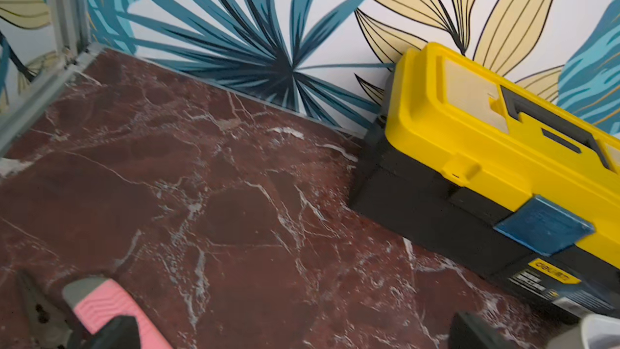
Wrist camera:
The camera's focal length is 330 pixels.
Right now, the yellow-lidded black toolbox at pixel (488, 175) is 0.29m from the gripper tips.
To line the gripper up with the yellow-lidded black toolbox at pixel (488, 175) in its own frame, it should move 0.19m right and 0.08m down.
